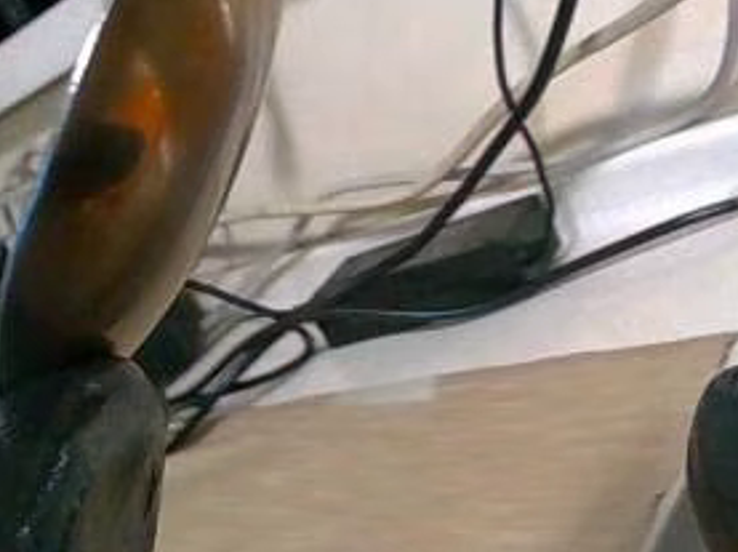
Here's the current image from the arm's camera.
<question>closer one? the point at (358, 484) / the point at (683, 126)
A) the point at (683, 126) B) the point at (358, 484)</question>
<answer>B) the point at (358, 484)</answer>
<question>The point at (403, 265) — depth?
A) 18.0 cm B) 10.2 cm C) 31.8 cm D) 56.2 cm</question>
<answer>D) 56.2 cm</answer>
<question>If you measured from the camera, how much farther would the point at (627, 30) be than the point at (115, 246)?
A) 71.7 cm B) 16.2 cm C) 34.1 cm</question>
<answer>C) 34.1 cm</answer>
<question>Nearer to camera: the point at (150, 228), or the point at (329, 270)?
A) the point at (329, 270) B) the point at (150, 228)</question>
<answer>B) the point at (150, 228)</answer>
